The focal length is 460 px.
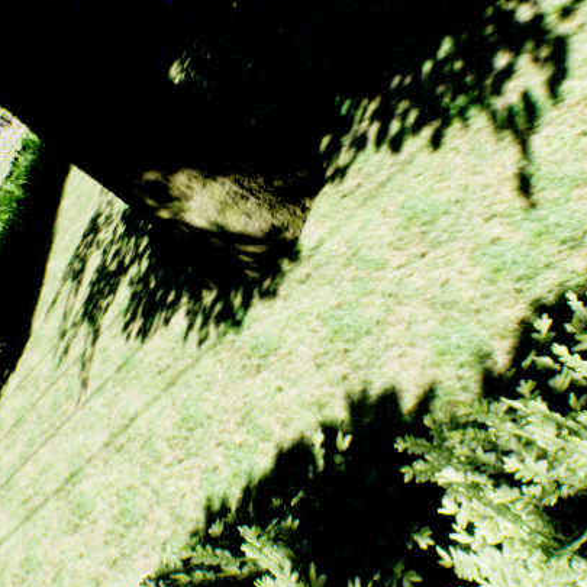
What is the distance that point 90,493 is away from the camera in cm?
731

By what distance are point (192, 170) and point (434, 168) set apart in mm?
2858

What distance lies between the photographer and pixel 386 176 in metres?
5.89

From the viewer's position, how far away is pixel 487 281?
447cm

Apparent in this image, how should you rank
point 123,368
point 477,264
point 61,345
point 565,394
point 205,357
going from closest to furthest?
point 565,394 < point 477,264 < point 205,357 < point 123,368 < point 61,345

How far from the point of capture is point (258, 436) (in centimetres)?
553

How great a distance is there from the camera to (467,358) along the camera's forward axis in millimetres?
4323

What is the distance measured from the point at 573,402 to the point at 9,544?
9.33m

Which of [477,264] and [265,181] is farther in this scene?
[265,181]

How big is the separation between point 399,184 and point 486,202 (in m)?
1.16

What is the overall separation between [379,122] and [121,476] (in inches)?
249

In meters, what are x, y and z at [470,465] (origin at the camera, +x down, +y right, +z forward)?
(1.02, 1.05, 3.13)

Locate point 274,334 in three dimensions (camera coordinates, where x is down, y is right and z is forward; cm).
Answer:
(49, -27, 605)

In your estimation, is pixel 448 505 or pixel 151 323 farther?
pixel 151 323

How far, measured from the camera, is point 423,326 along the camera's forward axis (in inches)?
186

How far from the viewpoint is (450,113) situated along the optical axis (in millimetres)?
5605

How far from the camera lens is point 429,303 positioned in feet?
15.7

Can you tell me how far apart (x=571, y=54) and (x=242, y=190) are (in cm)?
385

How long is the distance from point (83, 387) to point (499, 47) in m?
8.88

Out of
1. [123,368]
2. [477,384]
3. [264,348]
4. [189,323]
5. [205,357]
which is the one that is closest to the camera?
[477,384]

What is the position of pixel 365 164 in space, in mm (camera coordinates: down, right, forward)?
(-1765, 959, 6233)

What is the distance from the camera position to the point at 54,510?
7796 mm

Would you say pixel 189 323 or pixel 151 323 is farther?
pixel 151 323
